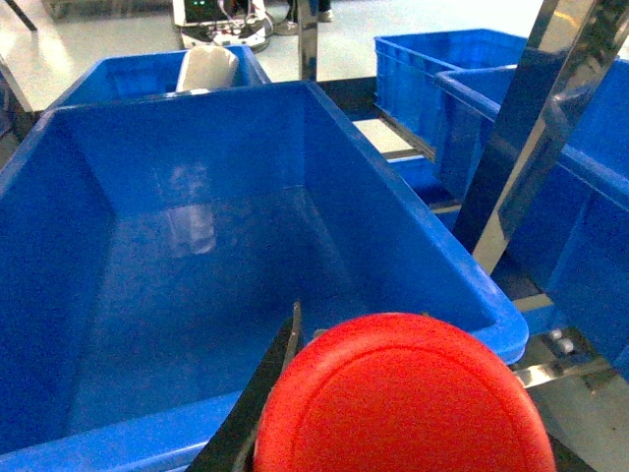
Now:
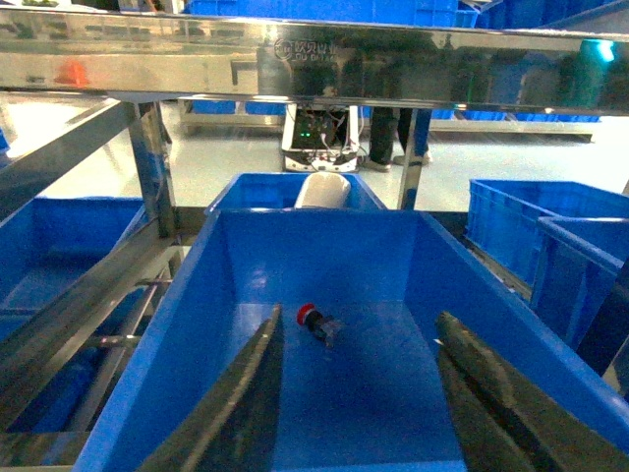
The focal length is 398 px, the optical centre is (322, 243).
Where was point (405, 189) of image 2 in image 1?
[304, 57]
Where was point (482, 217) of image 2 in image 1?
[389, 80]
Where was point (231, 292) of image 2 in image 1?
[102, 207]
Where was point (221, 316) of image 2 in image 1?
[89, 237]
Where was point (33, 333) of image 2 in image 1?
out of view
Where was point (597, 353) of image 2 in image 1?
[477, 217]
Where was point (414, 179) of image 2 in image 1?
[311, 45]
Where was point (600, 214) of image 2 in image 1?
[506, 62]
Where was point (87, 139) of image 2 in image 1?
out of view
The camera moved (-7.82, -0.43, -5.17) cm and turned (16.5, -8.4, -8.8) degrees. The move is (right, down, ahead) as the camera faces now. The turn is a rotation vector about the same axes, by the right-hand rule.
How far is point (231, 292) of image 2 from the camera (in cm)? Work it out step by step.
Match in image 1: (102, 207)
Lens distortion: small
Without the rotation = (102, 207) rotated by (-16.5, 8.4, 8.8) degrees = (171, 294)
Parallax in x = 171 − 231 = -60 px
Pixels from centre = 171 − 322 = -151 px
Depth = (focal length × move right − pixels from centre × move ahead) ÷ parallax = (398 × (-7.82) − (-151) × (-5.17)) ÷ (-60) = (-3112.36 − 780.67) ÷ (-60) = -3893.03 ÷ (-60) = 64.9 cm
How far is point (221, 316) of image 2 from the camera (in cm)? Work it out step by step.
Match in image 1: (89, 237)
Lens distortion: small
Without the rotation = (89, 237) rotated by (-16.5, 8.4, 8.8) degrees = (152, 320)
Parallax in x = 152 − 221 = -69 px
Pixels from centre = 152 − 322 = -170 px
Depth = (focal length × move right − pixels from centre × move ahead) ÷ parallax = (398 × (-7.82) − (-170) × (-5.17)) ÷ (-69) = (-3112.36 − 878.9) ÷ (-69) = -3991.26 ÷ (-69) = 57.8 cm
